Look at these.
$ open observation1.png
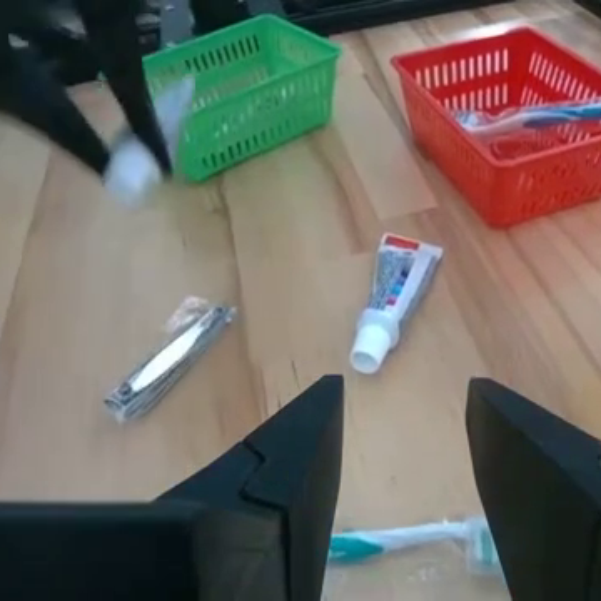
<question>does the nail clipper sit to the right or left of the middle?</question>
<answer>left</answer>
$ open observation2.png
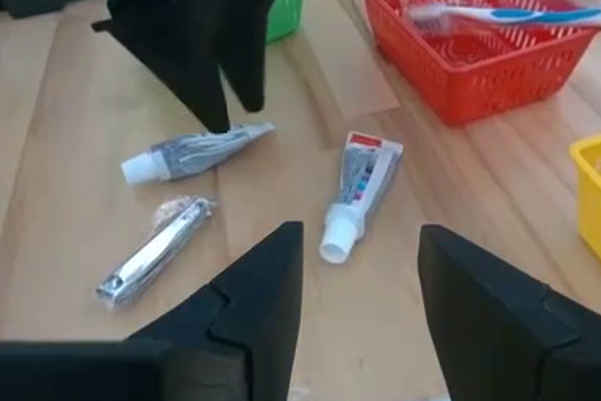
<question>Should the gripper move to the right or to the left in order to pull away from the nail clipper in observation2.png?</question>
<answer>right</answer>
